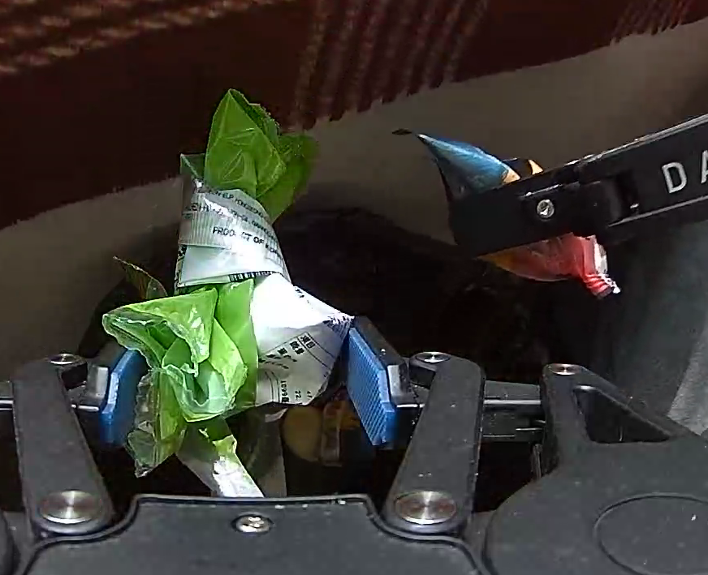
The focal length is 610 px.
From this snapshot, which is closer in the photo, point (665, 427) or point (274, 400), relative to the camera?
point (665, 427)

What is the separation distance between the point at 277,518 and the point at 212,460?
83mm

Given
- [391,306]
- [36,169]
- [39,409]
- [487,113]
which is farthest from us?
[391,306]

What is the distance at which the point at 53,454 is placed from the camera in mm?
69

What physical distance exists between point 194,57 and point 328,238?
8.43 inches

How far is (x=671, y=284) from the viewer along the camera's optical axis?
11.98 inches

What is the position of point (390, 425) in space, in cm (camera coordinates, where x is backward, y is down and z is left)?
(-10.7, 2.5, -0.7)

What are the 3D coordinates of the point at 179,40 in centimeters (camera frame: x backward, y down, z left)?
(-16.1, -7.2, 5.0)

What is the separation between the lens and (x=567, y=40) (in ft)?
0.907

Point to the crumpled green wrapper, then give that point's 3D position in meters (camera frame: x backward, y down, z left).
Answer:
(224,291), at (-0.148, 0.001, 0.032)

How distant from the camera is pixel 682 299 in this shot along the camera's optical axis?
0.295 m

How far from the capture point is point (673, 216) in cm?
11.3

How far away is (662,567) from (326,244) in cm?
33.7

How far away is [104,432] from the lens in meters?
0.098

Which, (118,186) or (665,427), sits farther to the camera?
(118,186)

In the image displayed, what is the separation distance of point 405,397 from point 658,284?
0.849ft

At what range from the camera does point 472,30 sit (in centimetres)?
23.7

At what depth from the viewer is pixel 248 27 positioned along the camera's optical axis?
0.172 metres
